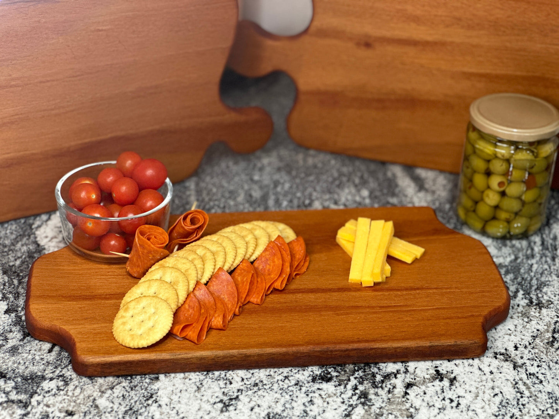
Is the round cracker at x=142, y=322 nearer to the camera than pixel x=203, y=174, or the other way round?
The closer one is the round cracker at x=142, y=322.
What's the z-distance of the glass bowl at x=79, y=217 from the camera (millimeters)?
Roughly 749 mm from the viewpoint.
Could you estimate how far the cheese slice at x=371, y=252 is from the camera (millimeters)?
781 mm.
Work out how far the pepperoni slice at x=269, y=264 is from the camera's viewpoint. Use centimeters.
Looks like 75.6 cm.
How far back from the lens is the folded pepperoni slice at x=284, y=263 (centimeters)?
Around 76.0 cm.
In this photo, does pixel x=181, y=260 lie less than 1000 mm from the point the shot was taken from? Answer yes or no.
yes
